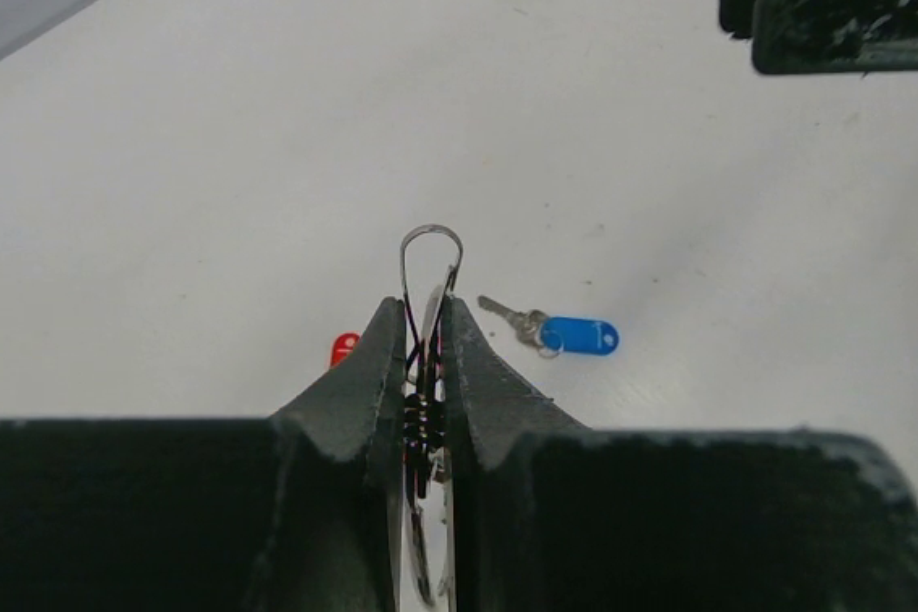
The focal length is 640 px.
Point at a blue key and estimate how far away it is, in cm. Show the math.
Location: (577, 335)
Edges: (539, 332), (618, 339)
Size in pixels = √((618 − 539)² + (339 − 332)²) = 79 px
Actual size ≈ 4.9 cm
Distance = focal length × actual size / size in pixels = 640 × 4.9 / 79 = 39.7 cm
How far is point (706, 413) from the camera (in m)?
0.37
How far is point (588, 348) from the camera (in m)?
0.39
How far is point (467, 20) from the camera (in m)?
0.53
